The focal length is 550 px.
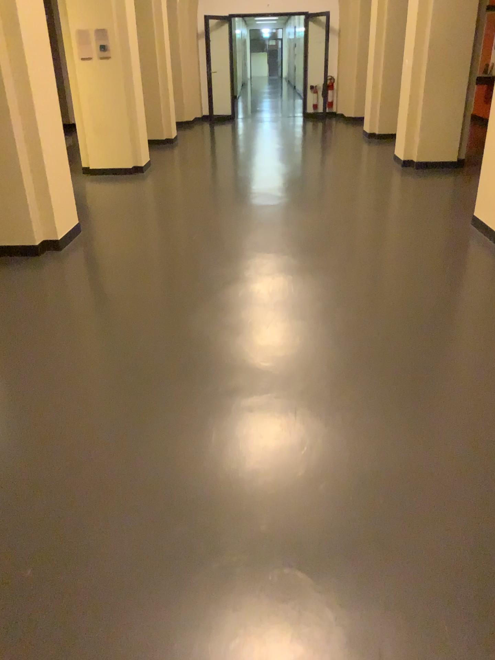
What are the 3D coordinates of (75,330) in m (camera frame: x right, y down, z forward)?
(-0.99, 0.04, 3.15)

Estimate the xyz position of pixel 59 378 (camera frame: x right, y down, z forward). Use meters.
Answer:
(-0.91, 0.27, 2.66)

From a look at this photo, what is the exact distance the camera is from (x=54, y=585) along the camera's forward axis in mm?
1608

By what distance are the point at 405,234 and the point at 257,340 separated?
86.5 inches

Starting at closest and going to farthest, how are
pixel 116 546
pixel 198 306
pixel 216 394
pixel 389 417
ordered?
pixel 116 546 → pixel 389 417 → pixel 216 394 → pixel 198 306

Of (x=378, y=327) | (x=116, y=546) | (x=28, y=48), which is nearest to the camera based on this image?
(x=116, y=546)

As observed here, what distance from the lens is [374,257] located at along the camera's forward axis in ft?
13.5

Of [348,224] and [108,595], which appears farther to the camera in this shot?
[348,224]

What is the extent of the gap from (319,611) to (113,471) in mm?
912

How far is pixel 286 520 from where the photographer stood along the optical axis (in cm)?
181

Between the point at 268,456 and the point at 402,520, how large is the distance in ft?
1.80

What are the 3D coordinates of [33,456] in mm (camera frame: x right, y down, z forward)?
(-832, 522, 2133)

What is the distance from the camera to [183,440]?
7.27 feet

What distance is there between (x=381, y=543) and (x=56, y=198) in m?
3.74

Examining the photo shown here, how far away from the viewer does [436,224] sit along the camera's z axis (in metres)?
4.77

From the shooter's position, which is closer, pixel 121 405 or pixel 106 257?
pixel 121 405

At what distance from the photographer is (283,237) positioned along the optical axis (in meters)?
4.62

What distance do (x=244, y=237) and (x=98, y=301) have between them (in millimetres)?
1583

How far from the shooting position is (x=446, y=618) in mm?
1486

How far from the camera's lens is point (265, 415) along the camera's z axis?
7.73 feet

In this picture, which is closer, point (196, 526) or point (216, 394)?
point (196, 526)

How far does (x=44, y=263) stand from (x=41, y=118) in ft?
3.58

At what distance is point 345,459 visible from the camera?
209 cm
